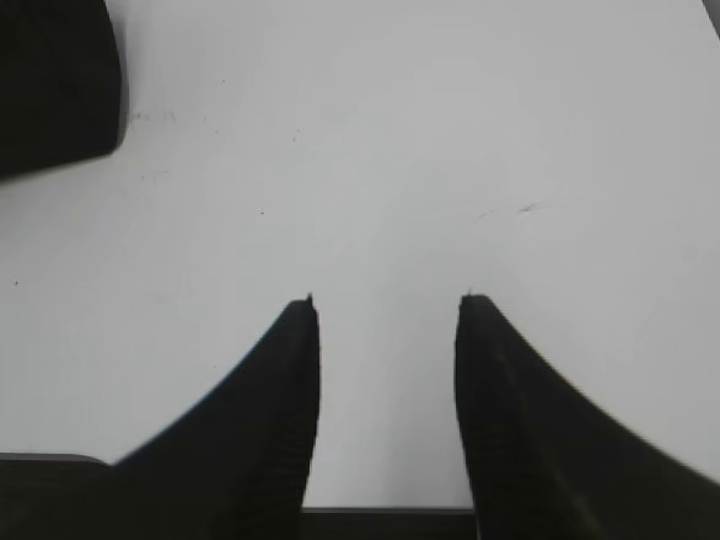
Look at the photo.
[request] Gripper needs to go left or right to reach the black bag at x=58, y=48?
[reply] left
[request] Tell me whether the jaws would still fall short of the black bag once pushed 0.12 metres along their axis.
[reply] yes
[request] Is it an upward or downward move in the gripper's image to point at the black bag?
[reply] up
